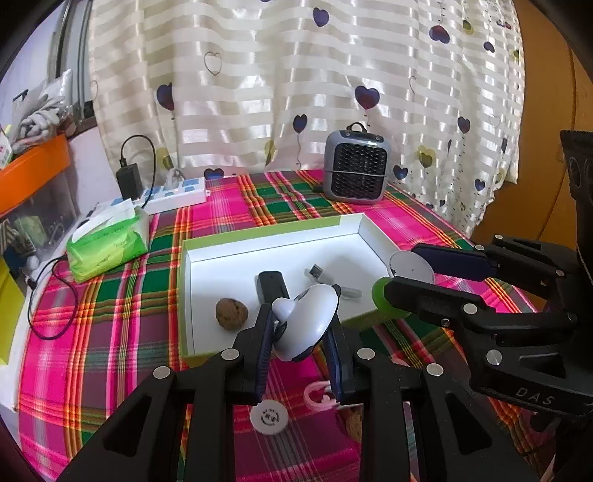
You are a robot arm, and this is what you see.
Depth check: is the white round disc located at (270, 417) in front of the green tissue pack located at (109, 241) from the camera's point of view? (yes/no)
yes
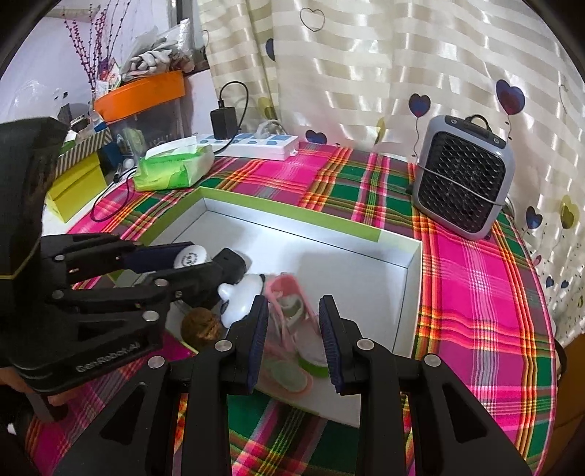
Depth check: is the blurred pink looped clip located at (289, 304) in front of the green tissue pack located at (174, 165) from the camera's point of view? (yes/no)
yes
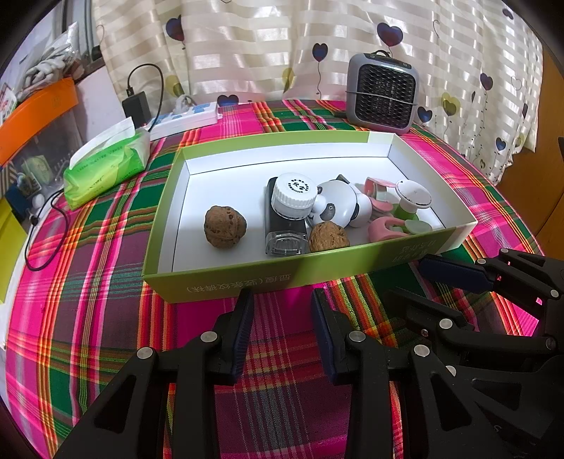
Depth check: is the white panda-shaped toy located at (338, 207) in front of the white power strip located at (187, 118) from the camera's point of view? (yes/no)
yes
